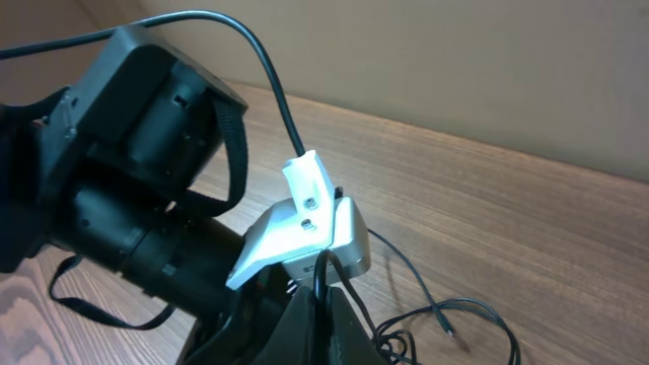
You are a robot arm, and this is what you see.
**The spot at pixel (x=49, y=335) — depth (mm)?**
Approximately 520 millimeters.

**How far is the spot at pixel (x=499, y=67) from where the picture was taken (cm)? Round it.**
Approximately 40 centimeters.

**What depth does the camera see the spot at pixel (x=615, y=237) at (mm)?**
Approximately 371 millimeters.

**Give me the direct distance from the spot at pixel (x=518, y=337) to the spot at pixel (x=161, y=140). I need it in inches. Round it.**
Approximately 15 inches.

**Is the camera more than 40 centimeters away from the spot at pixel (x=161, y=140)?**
No.

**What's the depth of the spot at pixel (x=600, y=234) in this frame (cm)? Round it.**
Approximately 38 centimeters.

